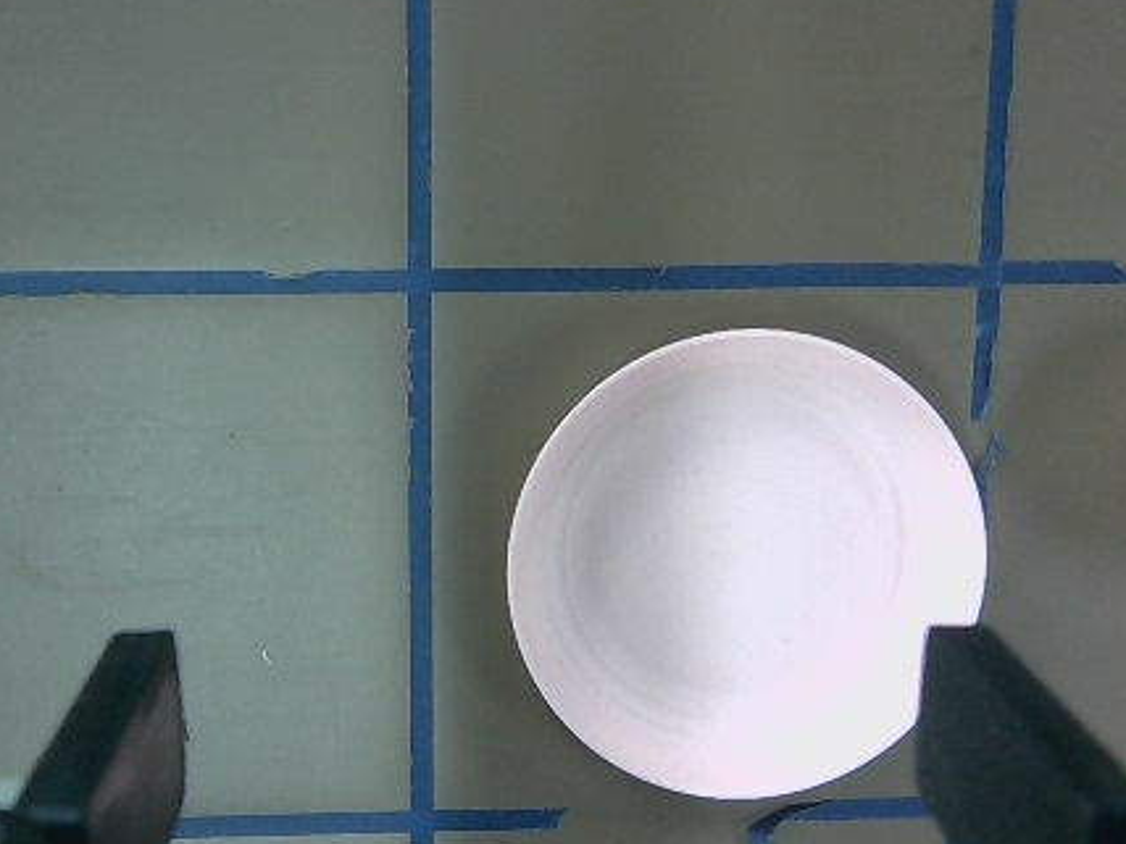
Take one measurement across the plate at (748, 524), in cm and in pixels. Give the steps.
Actual size ≈ 19.7 cm
Opposite edges: (622, 765), (864, 355)
Size in the image = sqrt((864 - 622)^2 + (765 - 355)^2) = 476 px
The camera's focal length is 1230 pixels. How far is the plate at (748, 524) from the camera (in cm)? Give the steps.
Depth = focal length * actual size / size in the image = 1230 * 19.7 / 476 = 50.9 cm
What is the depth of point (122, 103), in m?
0.49
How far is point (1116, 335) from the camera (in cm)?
52.5
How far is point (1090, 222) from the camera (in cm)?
51.8
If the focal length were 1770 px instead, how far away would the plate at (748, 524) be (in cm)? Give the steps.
Depth = focal length * actual size / size in the image = 1770 * 19.7 / 476 = 73.3 cm
